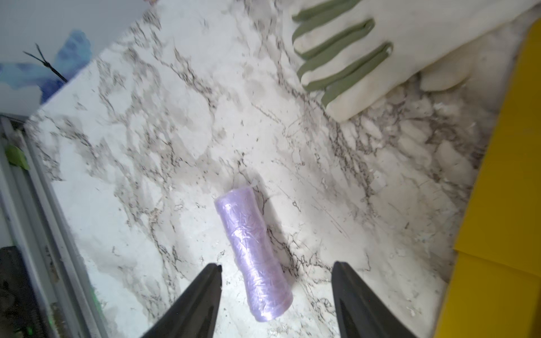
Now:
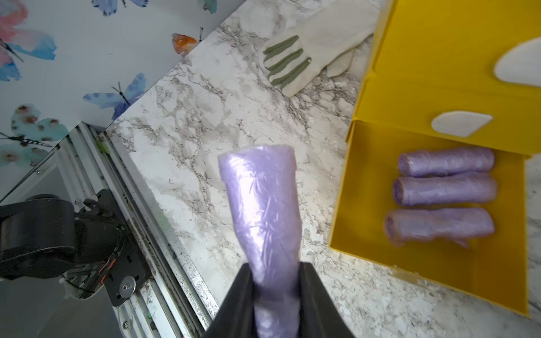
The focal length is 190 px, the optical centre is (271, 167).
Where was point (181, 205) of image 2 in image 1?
[130, 301]
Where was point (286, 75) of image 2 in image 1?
[337, 74]
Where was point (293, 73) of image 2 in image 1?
[352, 72]
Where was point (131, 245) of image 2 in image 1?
out of view
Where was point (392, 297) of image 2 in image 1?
out of view
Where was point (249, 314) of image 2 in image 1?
on the gripper
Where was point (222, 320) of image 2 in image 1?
on the gripper
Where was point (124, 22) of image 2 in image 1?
out of view
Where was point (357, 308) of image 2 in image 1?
out of view
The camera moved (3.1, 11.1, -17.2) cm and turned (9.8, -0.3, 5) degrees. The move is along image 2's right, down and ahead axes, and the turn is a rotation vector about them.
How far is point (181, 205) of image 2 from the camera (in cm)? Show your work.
Match in image 1: (130, 301)
Lens distortion: small, but non-square pixels can throw off triangulation
Estimated depth ≈ 34.6 cm
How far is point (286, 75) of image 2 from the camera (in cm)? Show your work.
Match in image 1: (337, 74)
Lens distortion: small, but non-square pixels can throw off triangulation
Estimated depth ≈ 37.0 cm
